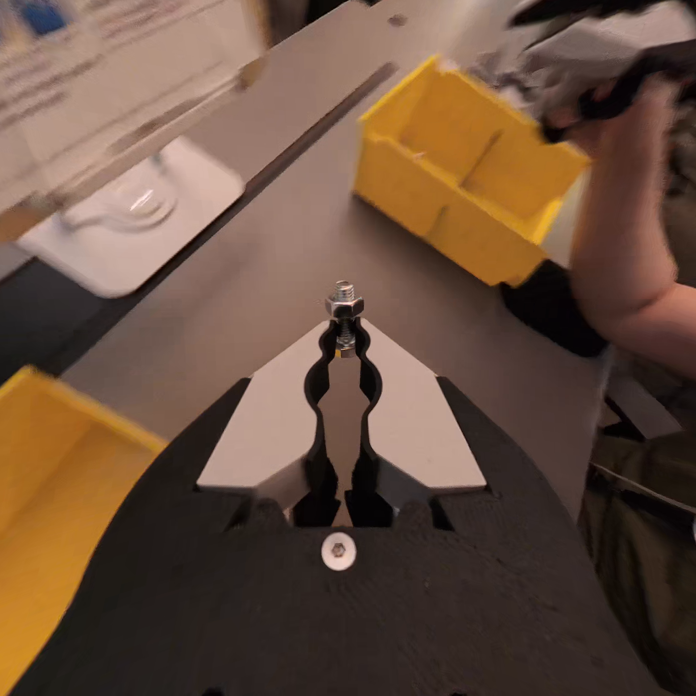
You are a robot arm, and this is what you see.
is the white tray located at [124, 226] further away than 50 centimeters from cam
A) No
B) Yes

A

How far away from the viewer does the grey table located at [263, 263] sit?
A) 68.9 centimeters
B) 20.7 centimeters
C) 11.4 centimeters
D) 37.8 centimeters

D

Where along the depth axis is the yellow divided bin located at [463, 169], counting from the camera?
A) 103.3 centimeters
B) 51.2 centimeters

B

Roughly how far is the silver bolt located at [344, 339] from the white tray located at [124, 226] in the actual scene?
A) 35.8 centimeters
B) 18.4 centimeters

A

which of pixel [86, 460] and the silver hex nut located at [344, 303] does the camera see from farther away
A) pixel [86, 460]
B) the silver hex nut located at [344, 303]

A

